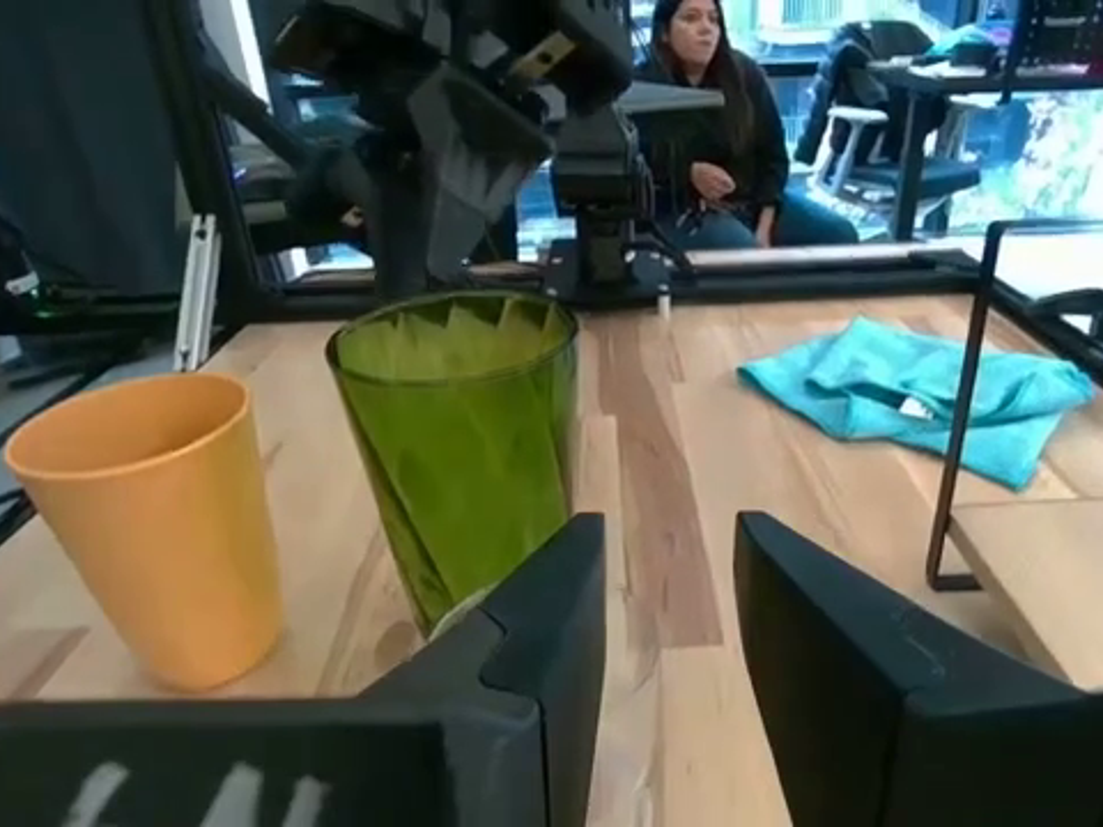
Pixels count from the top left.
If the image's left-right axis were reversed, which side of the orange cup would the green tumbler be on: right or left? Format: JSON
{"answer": "left"}

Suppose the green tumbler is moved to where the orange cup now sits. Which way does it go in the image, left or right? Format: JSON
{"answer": "left"}

